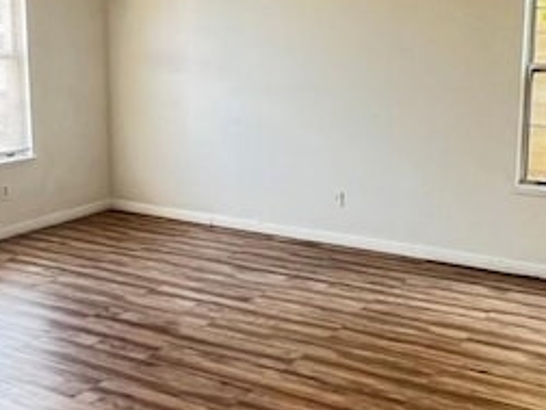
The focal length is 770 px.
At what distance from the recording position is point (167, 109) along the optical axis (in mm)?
6307

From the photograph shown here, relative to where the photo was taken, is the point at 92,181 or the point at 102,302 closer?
the point at 102,302

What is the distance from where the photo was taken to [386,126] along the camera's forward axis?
5.30 m

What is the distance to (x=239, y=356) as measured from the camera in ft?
12.1

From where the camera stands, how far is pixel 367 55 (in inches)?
207

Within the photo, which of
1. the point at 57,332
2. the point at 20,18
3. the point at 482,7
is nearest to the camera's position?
the point at 57,332

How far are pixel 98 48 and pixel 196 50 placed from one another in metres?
0.95

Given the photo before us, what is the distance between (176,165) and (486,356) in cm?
337

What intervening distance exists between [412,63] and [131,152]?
2.67 m

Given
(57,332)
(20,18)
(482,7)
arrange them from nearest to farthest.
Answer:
(57,332) → (482,7) → (20,18)

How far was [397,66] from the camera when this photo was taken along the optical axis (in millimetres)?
5153

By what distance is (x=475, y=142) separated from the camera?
4.99 m

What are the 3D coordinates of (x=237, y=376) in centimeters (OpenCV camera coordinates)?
(-16, 77, 349)

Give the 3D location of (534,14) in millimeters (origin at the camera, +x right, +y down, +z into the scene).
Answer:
(1606, -1176, 4725)

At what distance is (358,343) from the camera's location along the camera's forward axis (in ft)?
12.7

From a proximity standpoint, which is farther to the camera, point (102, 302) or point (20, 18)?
point (20, 18)

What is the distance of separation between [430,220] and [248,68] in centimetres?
178

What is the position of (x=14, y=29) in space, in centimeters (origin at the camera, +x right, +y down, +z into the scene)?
(-195, -132, 572)

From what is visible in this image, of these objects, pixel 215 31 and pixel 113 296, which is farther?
pixel 215 31

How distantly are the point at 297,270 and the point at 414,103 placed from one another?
1359 mm

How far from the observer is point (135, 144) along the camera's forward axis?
6555 millimetres

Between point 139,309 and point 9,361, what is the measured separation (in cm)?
87

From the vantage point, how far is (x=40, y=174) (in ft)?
20.0
